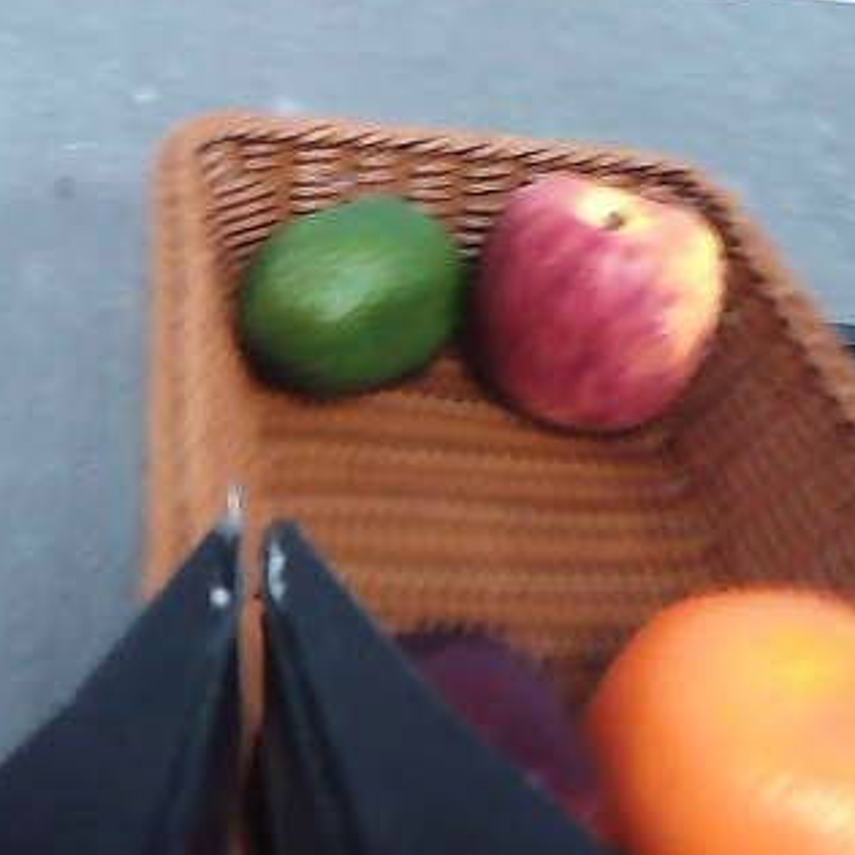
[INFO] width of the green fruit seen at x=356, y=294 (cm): 6.9
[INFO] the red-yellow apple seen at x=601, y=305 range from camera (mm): 346
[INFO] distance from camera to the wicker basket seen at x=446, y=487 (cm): 35.9
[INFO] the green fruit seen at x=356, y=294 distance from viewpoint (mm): 352
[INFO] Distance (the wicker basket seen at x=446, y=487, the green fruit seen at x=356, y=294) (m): 0.063
